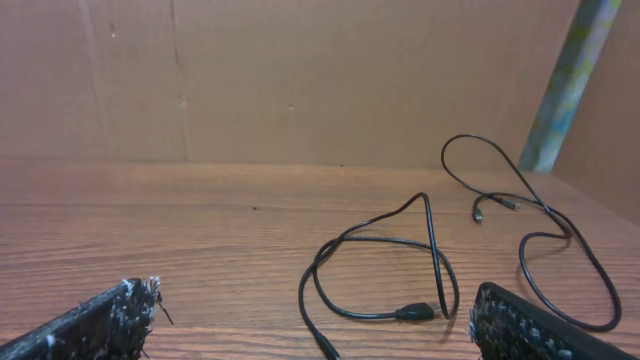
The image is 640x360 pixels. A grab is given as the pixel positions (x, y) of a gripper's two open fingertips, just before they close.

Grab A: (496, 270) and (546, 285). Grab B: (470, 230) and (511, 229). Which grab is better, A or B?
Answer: A

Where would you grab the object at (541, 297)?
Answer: [[504, 254], [530, 261]]

